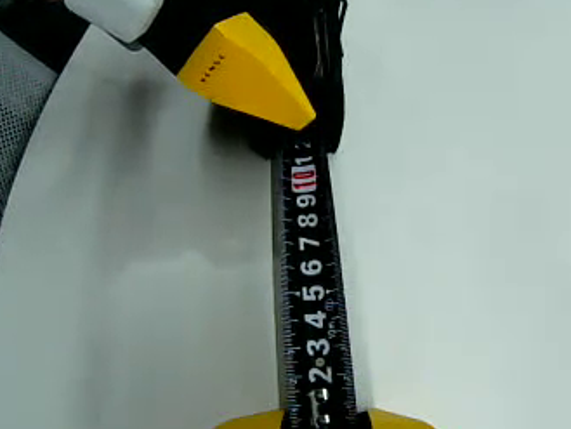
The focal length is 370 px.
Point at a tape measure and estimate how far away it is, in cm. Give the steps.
Location: (313, 332)
Opposite edges: (277, 292), (343, 286)
Size in the image = √((343 - 277)² + (292 - 286)²) = 66 px
Actual size ≈ 2.2 cm
Distance = focal length × actual size / size in the image = 370 × 2.2 / 66 = 12.3 cm
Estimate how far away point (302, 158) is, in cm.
14.6
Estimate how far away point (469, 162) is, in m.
0.164
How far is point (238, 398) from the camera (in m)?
0.127
